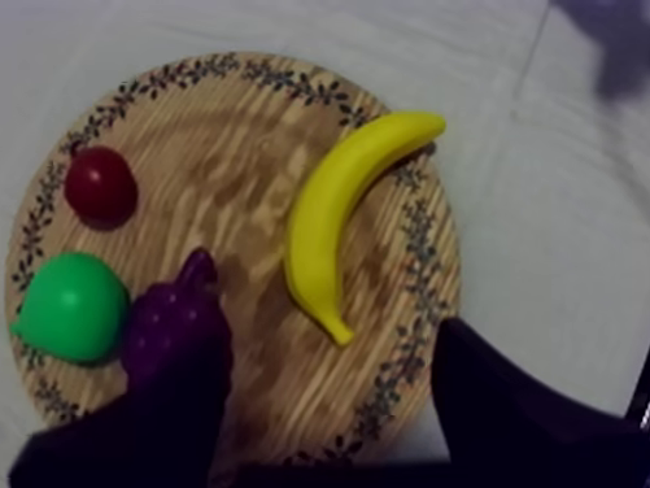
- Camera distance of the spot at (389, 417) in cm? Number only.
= 29.9
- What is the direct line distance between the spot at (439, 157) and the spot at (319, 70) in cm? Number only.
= 11.6
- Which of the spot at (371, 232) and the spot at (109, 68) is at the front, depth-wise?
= spot at (371, 232)
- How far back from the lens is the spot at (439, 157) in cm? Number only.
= 34.9
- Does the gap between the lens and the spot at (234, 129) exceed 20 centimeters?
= Yes.
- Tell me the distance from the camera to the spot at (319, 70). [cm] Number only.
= 37.7
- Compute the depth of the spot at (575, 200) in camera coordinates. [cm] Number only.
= 33.2
